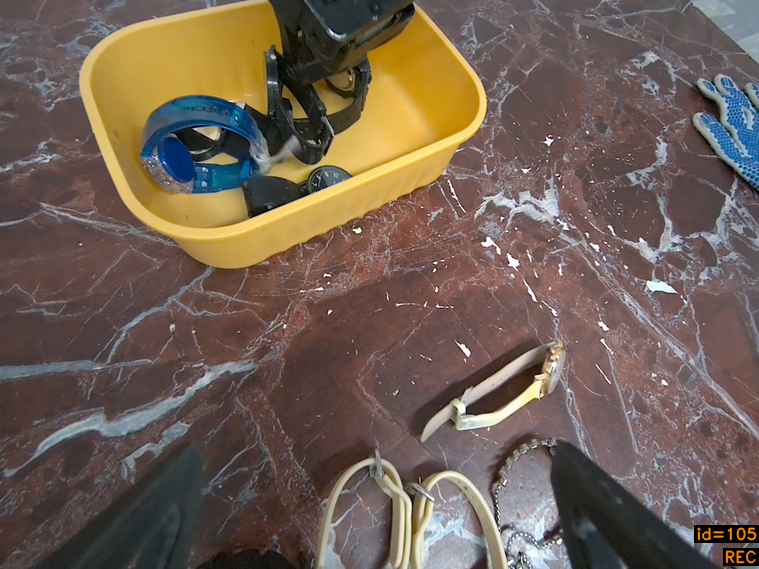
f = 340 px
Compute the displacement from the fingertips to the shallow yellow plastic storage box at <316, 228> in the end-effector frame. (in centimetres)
4.3 left, 0.4 up, 16.0 forward
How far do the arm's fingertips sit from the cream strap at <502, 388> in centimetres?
16.6
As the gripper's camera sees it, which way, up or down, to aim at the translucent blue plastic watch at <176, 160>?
up
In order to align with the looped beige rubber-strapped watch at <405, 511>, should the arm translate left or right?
right
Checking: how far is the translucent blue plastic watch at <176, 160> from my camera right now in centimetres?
23.7
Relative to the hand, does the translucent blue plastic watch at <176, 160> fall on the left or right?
left
